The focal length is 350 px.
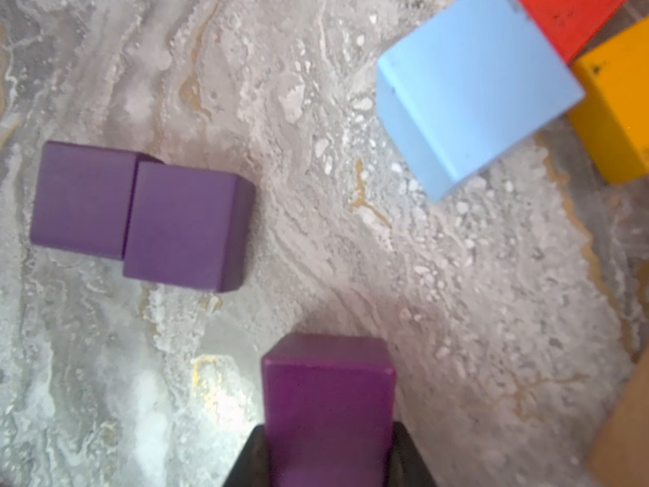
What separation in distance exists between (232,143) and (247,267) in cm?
3.6

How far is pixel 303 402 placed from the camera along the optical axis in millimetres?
79

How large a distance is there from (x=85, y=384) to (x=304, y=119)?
10.5cm

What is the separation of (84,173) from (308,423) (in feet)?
0.287

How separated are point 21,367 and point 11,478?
34mm

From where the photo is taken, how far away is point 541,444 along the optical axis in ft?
0.308

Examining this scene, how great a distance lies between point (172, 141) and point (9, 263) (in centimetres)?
6.9

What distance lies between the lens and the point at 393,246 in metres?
0.102

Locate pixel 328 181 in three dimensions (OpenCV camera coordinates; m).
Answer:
(0.001, -0.017, 0.105)

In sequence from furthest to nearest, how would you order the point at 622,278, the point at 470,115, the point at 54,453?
the point at 54,453, the point at 622,278, the point at 470,115

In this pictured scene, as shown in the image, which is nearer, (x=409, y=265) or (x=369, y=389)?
(x=369, y=389)

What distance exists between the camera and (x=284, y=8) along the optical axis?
0.359ft

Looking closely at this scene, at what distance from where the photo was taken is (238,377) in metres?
0.107

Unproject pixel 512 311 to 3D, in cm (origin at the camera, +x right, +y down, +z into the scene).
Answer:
(5.1, 1.7, 9.6)

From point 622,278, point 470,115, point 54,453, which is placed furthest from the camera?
point 54,453

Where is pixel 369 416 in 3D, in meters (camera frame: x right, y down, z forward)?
(0.010, 0.036, 0.079)

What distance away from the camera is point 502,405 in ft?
0.314

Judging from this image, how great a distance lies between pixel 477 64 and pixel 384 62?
1.9 cm

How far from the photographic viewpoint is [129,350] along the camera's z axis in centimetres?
11.2

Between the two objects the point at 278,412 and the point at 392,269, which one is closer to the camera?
the point at 278,412

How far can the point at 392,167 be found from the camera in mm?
103

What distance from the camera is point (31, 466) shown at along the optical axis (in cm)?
11.5

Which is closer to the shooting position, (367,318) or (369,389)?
(369,389)
